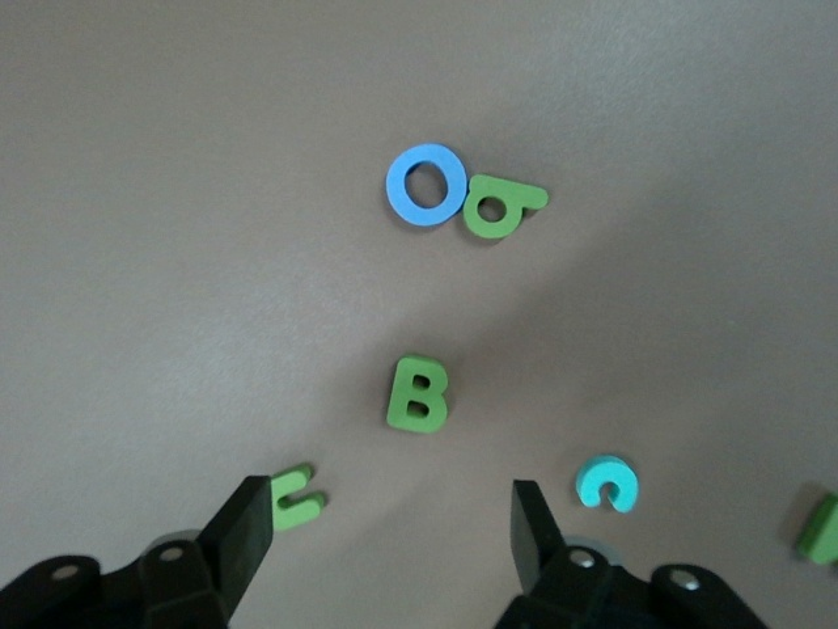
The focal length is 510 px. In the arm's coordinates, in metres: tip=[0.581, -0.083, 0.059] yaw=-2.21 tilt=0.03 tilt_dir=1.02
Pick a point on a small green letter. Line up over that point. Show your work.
Small green letter: at (417, 409)
Spot straight below the gripper: (403, 447)
Gap right in the picture ≈ 0.006 m
Gap up in the picture ≈ 0.017 m
Picture right, in the arm's axes = (cos(yaw), sin(yaw)) = (cos(-2.21), sin(-2.21)) = (-0.597, -0.803)
Picture up, in the arm's axes = (-sin(yaw), cos(yaw)) = (0.803, -0.597)
Move = gap right × picture right + gap up × picture up = 0.006 × (-0.597, -0.803) + 0.017 × (0.803, -0.597) = (0.010, -0.015) m
Goal = tip + move = (0.581, -0.083) + (0.010, -0.015) = (0.591, -0.098) m
Length of the move = √(0.010² + (-0.015)²) = 0.018 m
Lined up to begin with (within 0.02 m)? 0.018 < 0.02, so yes
